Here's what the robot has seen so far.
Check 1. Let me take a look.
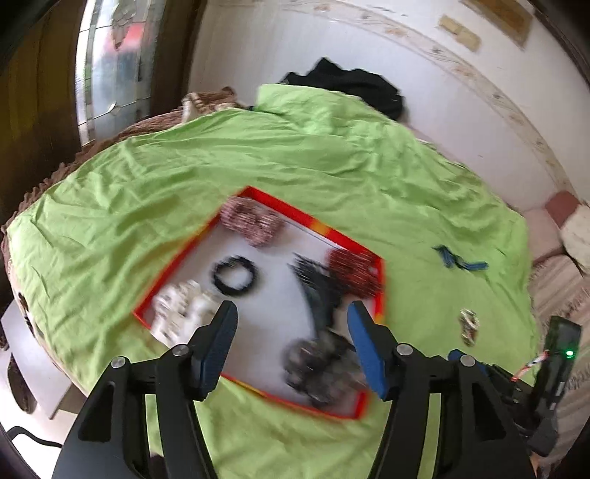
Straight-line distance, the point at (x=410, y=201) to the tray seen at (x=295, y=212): 0.393 m.
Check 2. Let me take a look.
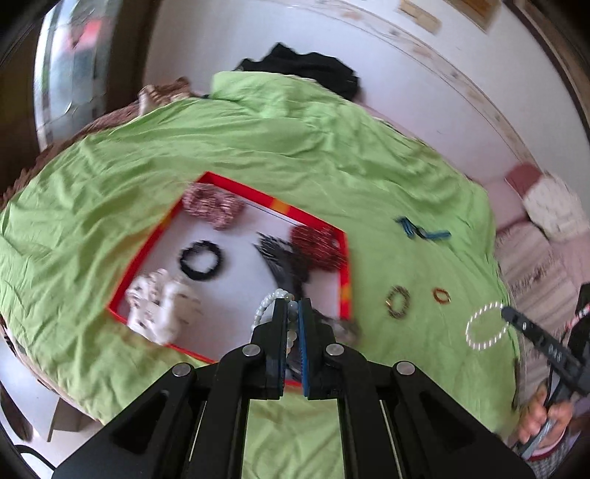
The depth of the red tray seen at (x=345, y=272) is 0.335 m.
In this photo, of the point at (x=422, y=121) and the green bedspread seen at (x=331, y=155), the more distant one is the point at (x=422, y=121).
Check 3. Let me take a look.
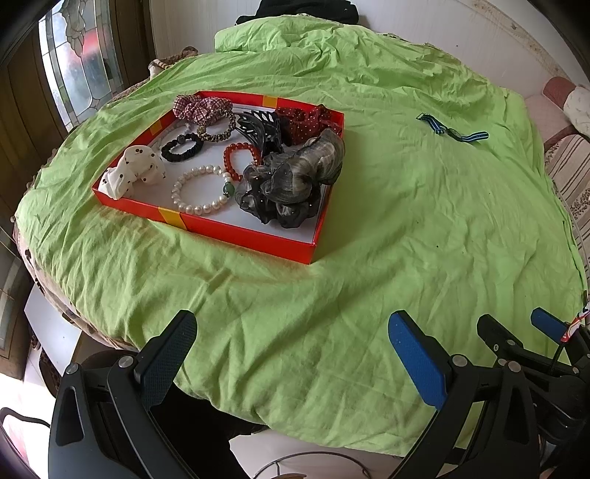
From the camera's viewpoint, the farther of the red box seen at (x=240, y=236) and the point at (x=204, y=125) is the point at (x=204, y=125).
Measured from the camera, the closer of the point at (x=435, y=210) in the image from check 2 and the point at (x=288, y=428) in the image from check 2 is the point at (x=288, y=428) in the image from check 2.
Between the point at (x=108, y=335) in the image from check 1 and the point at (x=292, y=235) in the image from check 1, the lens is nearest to the point at (x=108, y=335) in the image from check 1.
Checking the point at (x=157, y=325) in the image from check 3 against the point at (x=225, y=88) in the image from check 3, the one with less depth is the point at (x=157, y=325) in the image from check 3.
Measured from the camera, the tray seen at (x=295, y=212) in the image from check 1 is 0.367 m away.
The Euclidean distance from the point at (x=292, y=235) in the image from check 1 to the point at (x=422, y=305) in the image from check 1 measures 0.273 m.
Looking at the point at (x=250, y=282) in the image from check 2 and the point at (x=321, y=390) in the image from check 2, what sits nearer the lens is the point at (x=321, y=390) in the image from check 2.
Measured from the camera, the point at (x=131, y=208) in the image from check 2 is 0.263 m away.
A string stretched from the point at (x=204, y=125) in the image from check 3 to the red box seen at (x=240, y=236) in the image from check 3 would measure 0.191 m.
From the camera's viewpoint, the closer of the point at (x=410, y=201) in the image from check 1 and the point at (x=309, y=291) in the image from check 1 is the point at (x=309, y=291) in the image from check 1.
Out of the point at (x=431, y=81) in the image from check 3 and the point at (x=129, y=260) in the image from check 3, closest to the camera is the point at (x=129, y=260) in the image from check 3.
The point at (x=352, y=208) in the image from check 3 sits 0.233 m from the camera.
